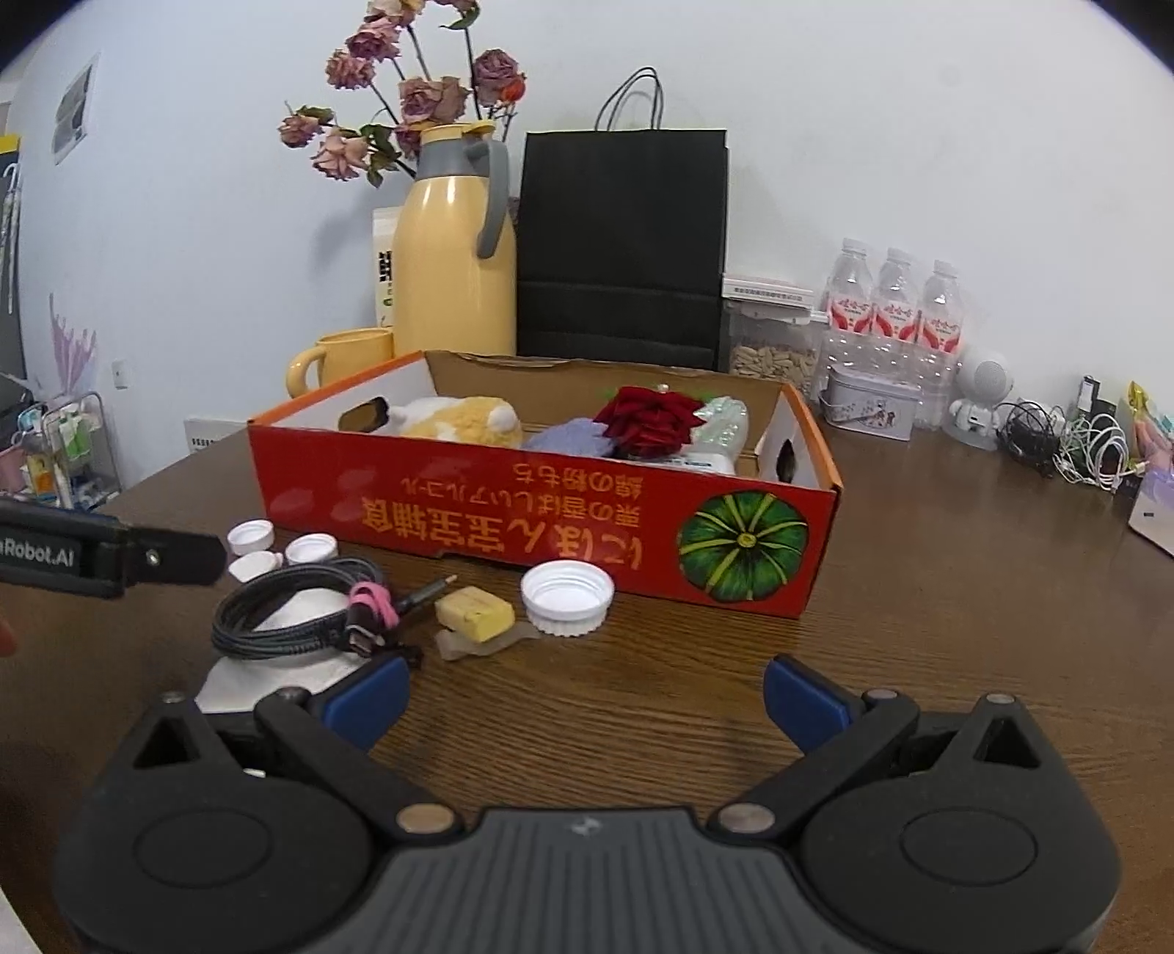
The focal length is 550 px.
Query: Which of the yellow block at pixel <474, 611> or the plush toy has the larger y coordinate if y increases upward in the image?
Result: The plush toy.
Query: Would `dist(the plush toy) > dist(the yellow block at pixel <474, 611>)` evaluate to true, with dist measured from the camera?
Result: Yes.
